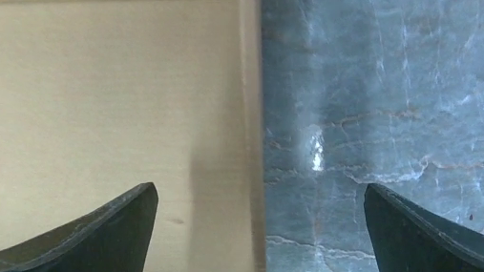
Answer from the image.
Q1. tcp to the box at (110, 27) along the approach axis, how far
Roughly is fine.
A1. That'd be 0.08 m.

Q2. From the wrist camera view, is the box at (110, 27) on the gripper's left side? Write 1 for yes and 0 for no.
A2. 1

